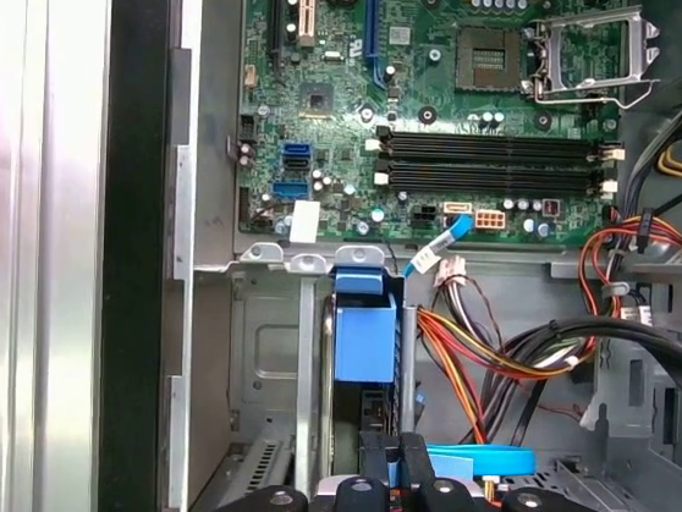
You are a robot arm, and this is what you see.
Check which of point (227, 14) and point (53, 153) is farther from the camera.
a) point (227, 14) b) point (53, 153)
=> b) point (53, 153)
Point (678, 381) or point (49, 478), which one's closer?
a) point (678, 381) b) point (49, 478)
=> a) point (678, 381)
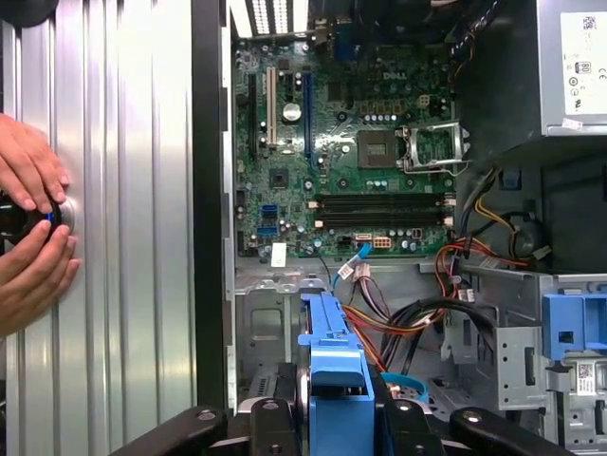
Check which of point (318, 166) and point (565, 27) is farther from the camera.
a) point (565, 27) b) point (318, 166)
=> b) point (318, 166)
Point (376, 287) or point (563, 440), which one's closer?
a) point (376, 287) b) point (563, 440)
=> b) point (563, 440)
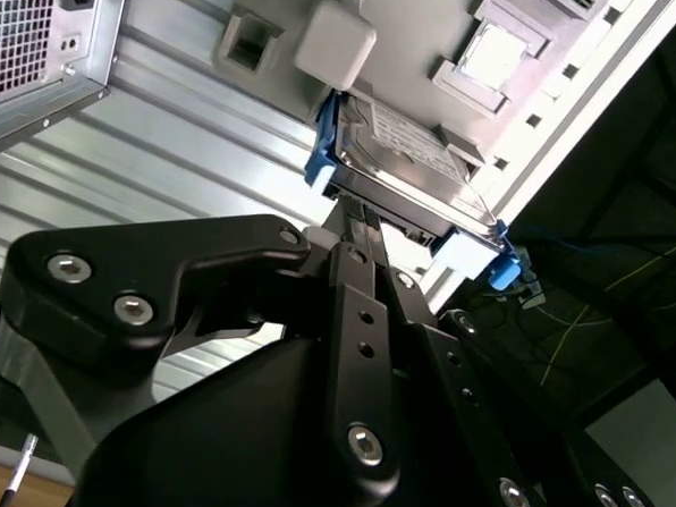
Check which of point (20, 129) and point (531, 14) is farther from the camera.
a) point (20, 129) b) point (531, 14)
=> b) point (531, 14)
Point (51, 56) or point (513, 170), which one's closer?
a) point (51, 56) b) point (513, 170)
=> a) point (51, 56)
